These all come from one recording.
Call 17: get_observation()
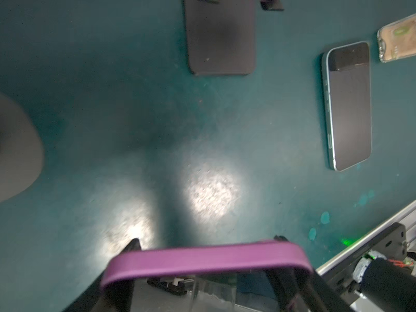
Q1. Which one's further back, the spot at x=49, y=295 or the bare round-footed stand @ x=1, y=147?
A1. The spot at x=49, y=295 is more distant.

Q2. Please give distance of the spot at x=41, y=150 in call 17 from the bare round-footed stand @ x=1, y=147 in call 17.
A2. I get 0.026 meters.

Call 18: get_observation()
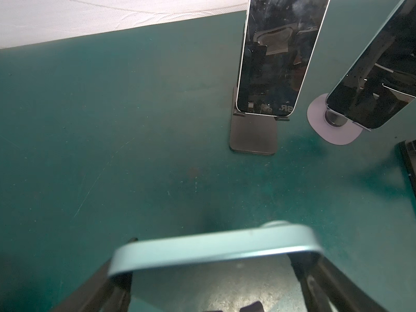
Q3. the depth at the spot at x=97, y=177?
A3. Roughly 0.262 meters.

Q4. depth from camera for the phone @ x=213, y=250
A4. Its depth is about 0.052 meters.

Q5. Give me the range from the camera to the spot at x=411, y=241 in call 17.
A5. Maybe 0.336 meters.

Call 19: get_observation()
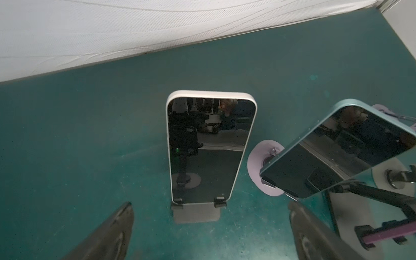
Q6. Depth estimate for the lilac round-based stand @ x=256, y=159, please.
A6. Somewhere near 0.298 meters.

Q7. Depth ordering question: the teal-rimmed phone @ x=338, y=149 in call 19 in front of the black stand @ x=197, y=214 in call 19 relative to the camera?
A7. yes

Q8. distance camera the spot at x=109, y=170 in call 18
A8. Its depth is about 0.264 meters.

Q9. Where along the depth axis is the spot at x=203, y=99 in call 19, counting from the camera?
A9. It's roughly 0.123 meters from the lens.

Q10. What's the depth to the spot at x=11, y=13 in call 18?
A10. It's about 0.312 meters away.

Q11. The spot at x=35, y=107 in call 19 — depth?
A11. The spot at x=35, y=107 in call 19 sits about 0.276 meters away.

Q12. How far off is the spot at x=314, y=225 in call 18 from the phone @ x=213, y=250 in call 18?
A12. ~0.230 meters

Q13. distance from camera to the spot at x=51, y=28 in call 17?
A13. It's roughly 0.131 meters from the lens.

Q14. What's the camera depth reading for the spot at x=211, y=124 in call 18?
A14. 0.278 meters or so.

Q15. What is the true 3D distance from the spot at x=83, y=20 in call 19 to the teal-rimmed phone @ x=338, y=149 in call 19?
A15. 0.359 meters or so.

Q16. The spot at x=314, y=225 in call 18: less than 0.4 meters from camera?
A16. yes

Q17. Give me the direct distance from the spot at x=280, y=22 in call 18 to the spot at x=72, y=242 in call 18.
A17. Just about 0.342 meters.

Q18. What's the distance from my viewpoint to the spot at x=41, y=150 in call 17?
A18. 0.142 meters.

